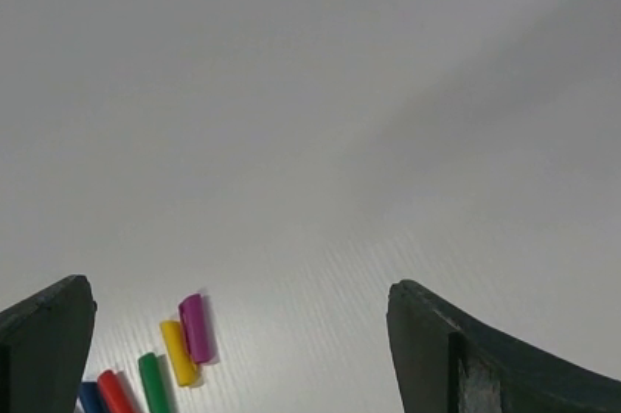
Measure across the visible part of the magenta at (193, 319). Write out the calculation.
Actual span ≈ 4.0 cm
Edges: (189, 296), (202, 361)
Span in the image = √((202 − 189)² + (361 − 296)²) = 66 px
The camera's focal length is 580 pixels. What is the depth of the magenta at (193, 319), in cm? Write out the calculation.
Depth = focal length × actual span ÷ span in the image = 580 × 4.0 ÷ 66 = 35.2 cm
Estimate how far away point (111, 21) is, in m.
0.47
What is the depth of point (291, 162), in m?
0.37
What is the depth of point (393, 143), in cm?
34.9
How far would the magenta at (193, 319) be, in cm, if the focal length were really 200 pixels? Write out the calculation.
Depth = focal length × actual span ÷ span in the image = 200 × 4.0 ÷ 66 = 12.1 cm
